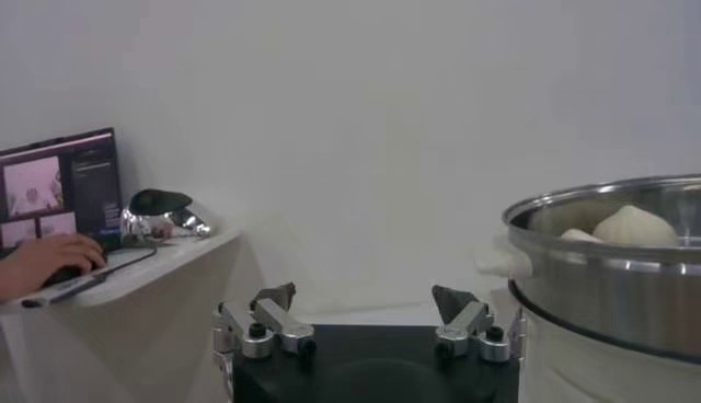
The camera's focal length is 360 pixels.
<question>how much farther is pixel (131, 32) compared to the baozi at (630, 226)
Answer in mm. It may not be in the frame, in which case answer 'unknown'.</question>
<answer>391 millimeters.</answer>
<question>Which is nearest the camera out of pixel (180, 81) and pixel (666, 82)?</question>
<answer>Pixel (666, 82).</answer>
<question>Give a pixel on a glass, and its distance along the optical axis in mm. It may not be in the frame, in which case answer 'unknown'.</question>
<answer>unknown</answer>
